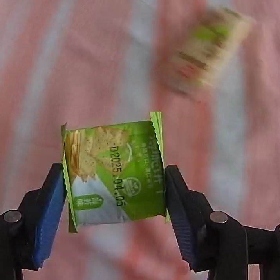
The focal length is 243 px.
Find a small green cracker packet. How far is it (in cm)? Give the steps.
Pixel: (114, 170)
Edges: (110, 124), (120, 222)
Size in the image = √((120 − 110)² + (222 − 124)²) = 99 px
Actual size ≈ 4.4 cm
Depth = focal length × actual size / size in the image = 243 × 4.4 / 99 = 10.8 cm
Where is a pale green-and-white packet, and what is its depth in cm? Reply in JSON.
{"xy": [210, 53], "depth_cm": 17.9}
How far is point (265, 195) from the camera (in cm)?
13.6
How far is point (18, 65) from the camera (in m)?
0.28
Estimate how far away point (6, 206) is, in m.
0.20
